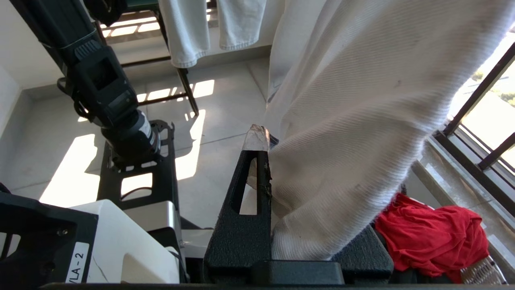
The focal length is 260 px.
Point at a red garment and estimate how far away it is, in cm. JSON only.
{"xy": [437, 242], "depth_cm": 54.5}
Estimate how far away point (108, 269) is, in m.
0.232
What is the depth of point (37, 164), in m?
1.136
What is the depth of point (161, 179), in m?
0.538
